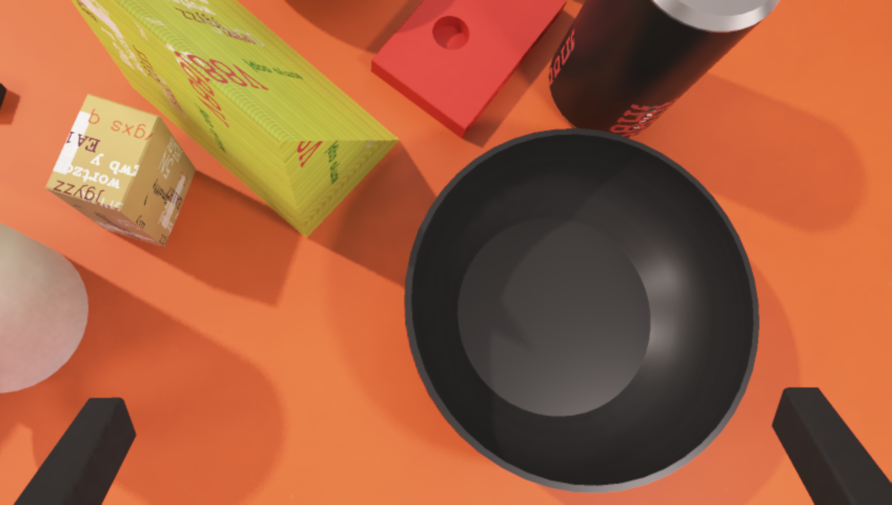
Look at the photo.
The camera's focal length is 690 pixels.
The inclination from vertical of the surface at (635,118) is 0 degrees.
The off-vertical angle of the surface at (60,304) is 0 degrees.
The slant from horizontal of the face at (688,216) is 72 degrees.
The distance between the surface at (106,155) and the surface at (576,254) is 0.22 metres.
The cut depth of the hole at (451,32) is 0.01 metres.
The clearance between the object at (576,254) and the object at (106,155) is 0.11 metres.
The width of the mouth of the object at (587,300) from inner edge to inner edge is 0.15 metres.
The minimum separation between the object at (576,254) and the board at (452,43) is 0.03 metres.
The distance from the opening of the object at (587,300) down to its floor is 0.05 metres.
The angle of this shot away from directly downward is 14 degrees.
